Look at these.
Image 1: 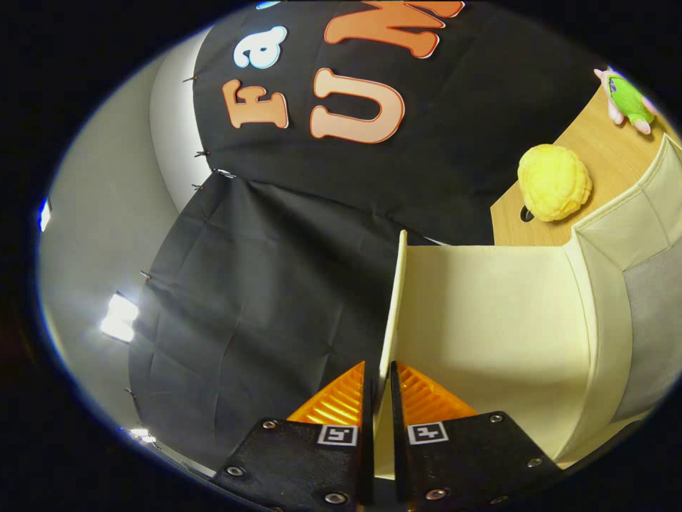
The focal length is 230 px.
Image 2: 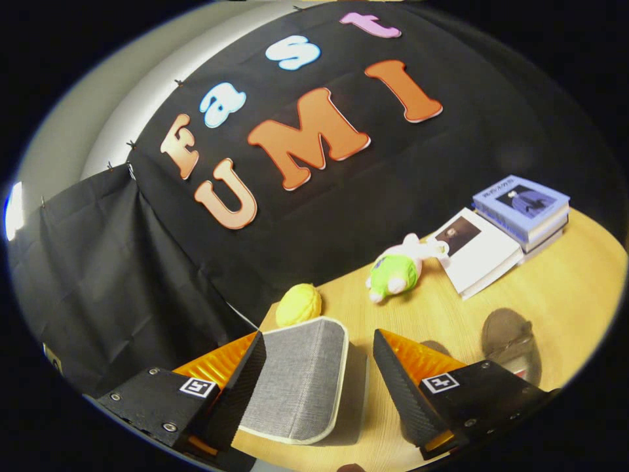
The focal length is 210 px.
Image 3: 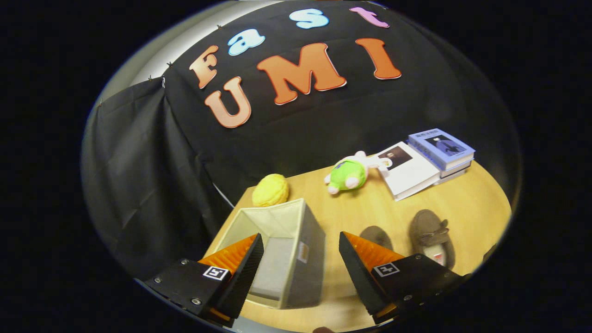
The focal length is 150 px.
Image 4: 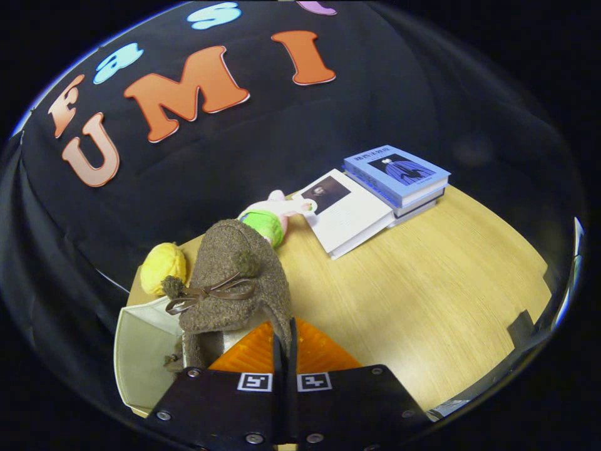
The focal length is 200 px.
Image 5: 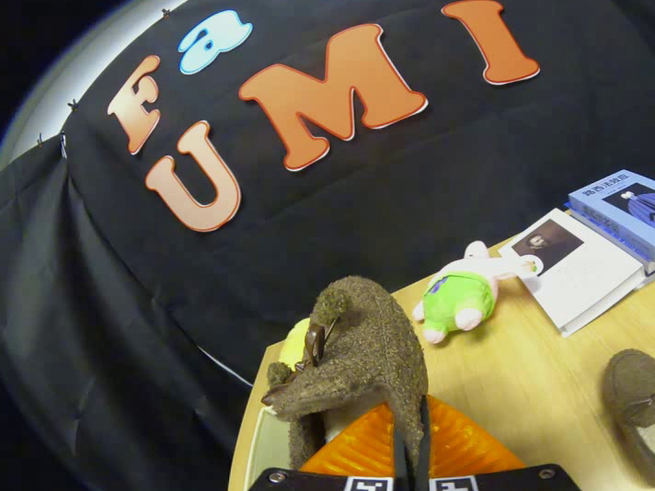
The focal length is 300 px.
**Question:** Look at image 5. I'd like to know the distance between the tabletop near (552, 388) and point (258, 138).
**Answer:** ~79.1 cm.

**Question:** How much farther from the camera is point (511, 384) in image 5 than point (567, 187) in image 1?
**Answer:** 9.2 cm.

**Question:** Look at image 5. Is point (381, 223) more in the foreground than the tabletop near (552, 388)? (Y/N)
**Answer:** N.

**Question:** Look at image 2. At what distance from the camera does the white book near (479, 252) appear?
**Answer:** ~35.6 cm.

